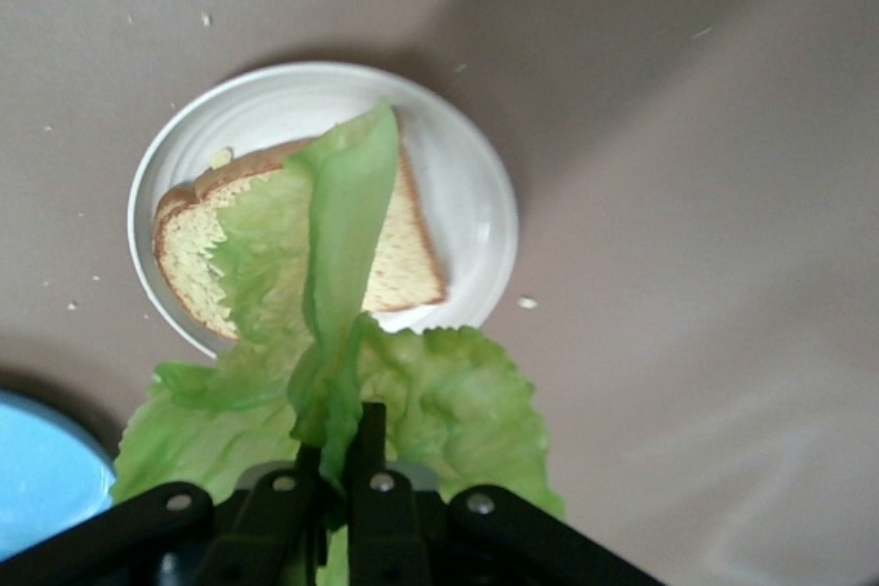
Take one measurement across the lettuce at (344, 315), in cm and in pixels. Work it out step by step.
True size: about 9.5 cm
Edge pixels: (338, 486), (351, 122)
Size in the image = sqrt((351 - 338)^2 + (486 - 122)^2) = 364 px
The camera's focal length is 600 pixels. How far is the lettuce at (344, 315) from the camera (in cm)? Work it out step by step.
Depth = focal length * true size / size in the image = 600 * 9.5 / 364 = 15.7 cm
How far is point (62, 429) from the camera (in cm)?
38.2
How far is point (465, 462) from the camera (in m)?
0.142
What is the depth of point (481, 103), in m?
0.301
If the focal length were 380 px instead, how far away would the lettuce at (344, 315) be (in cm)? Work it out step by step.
Depth = focal length * true size / size in the image = 380 * 9.5 / 364 = 9.9 cm
